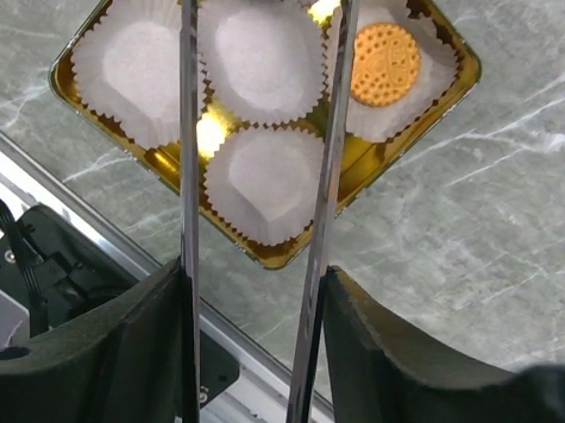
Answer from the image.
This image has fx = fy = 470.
- Would the orange cookie be on the right or left hand side of a person facing the camera head-on? Return JSON.
- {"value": "left"}
- With sorted(objs, key=lambda o: -o.x), would the orange cookie appear before or after a detection at the image's centre column? Return JSON.
- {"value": "before"}
